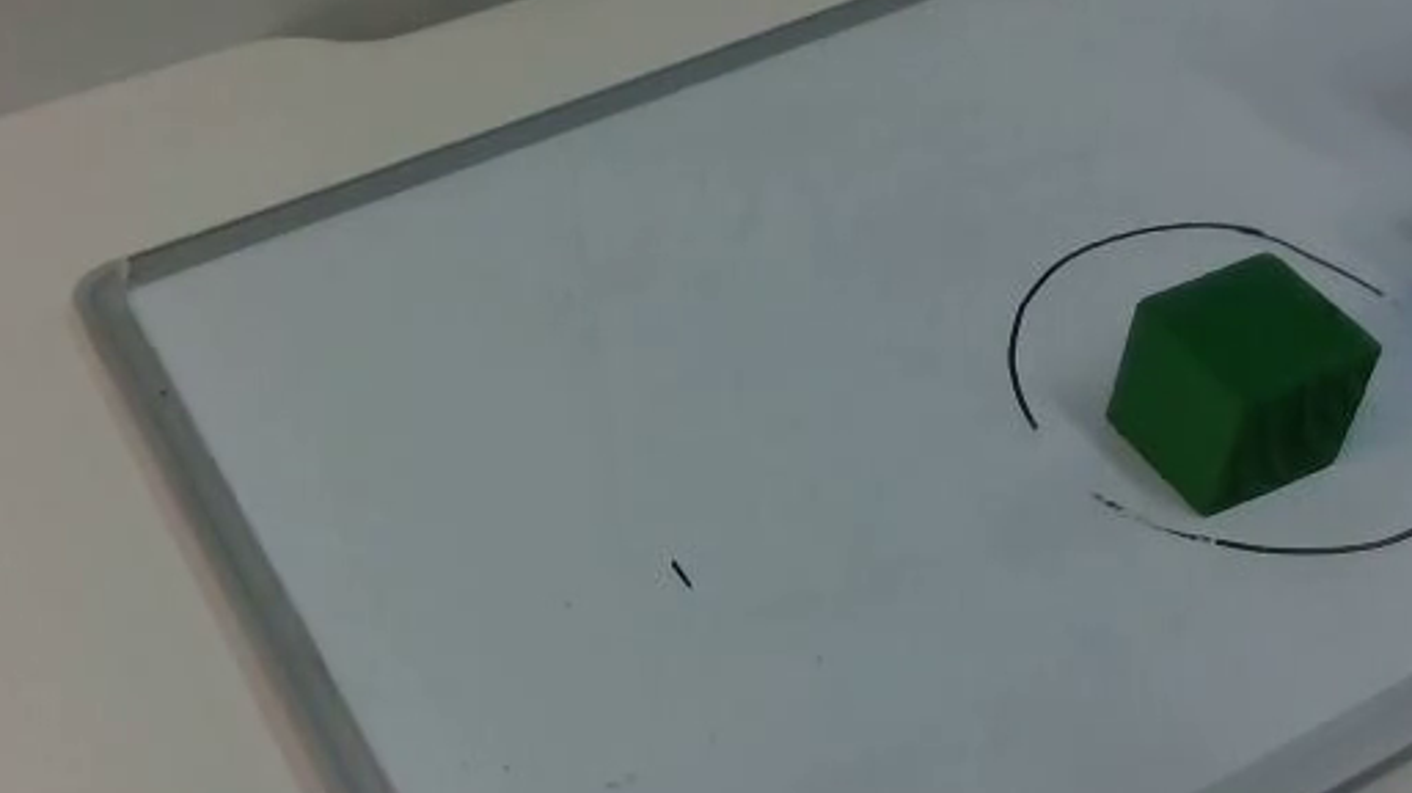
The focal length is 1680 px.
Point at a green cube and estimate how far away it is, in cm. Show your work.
Position in the image: (1242, 381)
Edge pixels: (1156, 296), (1325, 465)
Span in pixels = √((1325 - 1156)² + (465 - 296)²) = 239 px
True span ≈ 7.4 cm
Depth = focal length · true span / span in pixels = 1680 · 7.4 / 239 = 52.0 cm
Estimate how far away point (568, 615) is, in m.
0.499
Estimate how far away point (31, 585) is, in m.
0.520
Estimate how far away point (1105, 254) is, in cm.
59.4
